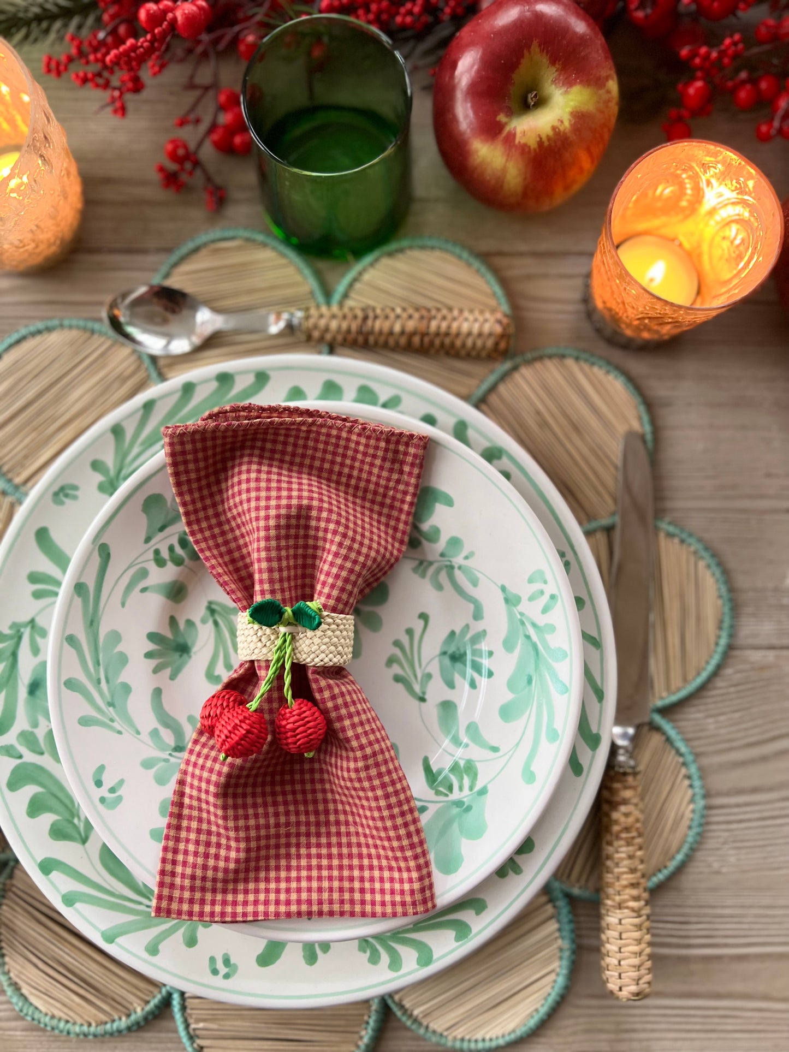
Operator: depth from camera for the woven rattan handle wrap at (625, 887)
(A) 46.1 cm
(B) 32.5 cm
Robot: A
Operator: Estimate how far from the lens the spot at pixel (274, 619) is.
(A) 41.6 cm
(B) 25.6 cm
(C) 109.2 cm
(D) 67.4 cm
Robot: A
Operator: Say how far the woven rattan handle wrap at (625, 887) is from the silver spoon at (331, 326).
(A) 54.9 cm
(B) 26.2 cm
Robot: B
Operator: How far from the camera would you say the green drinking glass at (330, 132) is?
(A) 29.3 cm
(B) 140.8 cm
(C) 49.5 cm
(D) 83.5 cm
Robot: C
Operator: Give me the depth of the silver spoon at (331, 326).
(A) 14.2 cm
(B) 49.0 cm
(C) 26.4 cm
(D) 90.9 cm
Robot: B
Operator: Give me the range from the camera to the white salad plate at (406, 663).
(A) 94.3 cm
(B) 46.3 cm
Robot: B
